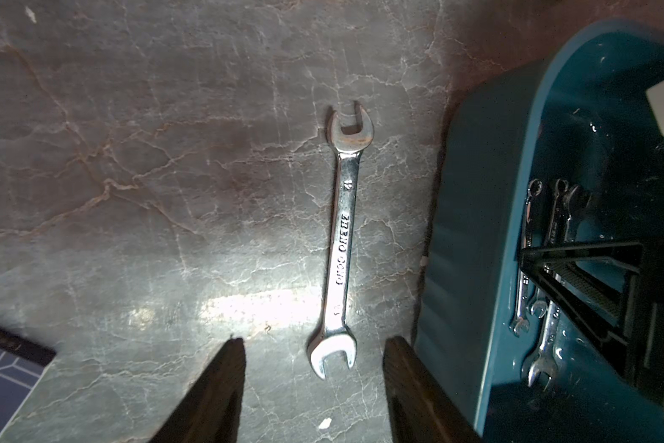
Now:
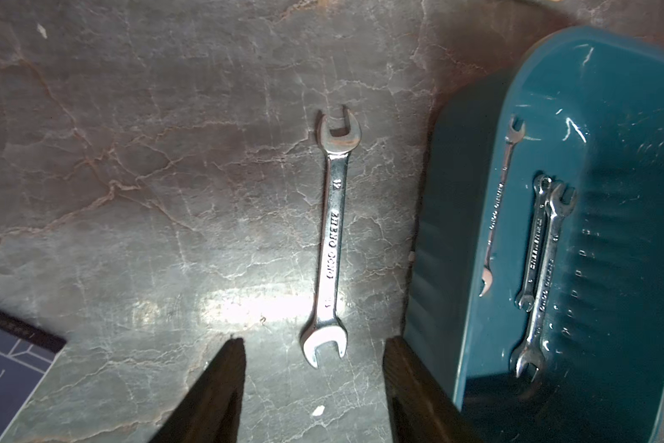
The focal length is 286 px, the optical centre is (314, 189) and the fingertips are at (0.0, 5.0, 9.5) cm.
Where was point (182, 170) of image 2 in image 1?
[183, 169]
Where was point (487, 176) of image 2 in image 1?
[516, 176]
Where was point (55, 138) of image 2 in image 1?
[45, 133]
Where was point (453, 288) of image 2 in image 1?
[472, 293]
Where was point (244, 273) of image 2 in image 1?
[248, 279]
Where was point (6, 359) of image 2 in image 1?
out of view
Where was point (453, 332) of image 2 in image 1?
[471, 340]
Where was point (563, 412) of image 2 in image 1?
[575, 421]
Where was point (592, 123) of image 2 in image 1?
[609, 123]
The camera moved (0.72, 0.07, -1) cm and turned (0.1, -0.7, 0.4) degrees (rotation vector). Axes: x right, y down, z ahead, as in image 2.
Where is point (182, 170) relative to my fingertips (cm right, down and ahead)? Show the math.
In image 1: (183, 169)
Lens distortion: small
Without the rotation = (183, 169) rotated by (-0.1, 0.7, -0.4) degrees = (187, 171)
Disparity in x = 187 - 182 = 5 px, too small to triangulate
Estimated depth ≈ 15.4 cm
Right of the camera = (x - centre x) · depth / focal length = (182 - 314) · 15.4 / 286 = -7.1 cm
Down from the camera = (y - centre y) · depth / focal length = (170 - 189) · 15.4 / 286 = -1.0 cm
From the fingertips = (right, down, depth) - fingertips = (-7.1, -1.0, 15.4) - (0.0, 5.0, 9.5) = (-7.1, -6.0, 5.9) cm
Is that point where the fingertips would close? no
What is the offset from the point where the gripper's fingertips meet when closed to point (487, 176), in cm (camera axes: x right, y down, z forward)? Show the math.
In image 1: (516, 176)
Lens distortion: small
Without the rotation = (516, 176) rotated by (-0.1, 0.7, -0.4) degrees = (521, 175)
Disparity in x = 521 - 487 = 34 px
Pixels from centre = 521 - 314 = 207 px
Depth = (focal length · move right - pixels from centre · move ahead) / disparity = (286 · 0.72 - 207 · (-1)) / 34 = (205.92 - (-207)) / 34 = 412.92 / 34 = 12.1 cm
Right of the camera = (x - centre x) · depth / focal length = (487 - 314) · 12.1 / 286 = 7.3 cm
Down from the camera = (y - centre y) · depth / focal length = (176 - 189) · 12.1 / 286 = -0.5 cm
From the fingertips = (right, down, depth) - fingertips = (7.3, -0.5, 12.1) - (0.0, 5.0, 9.5) = (7.3, -5.5, 2.6) cm
Is that point where the fingertips would close? no
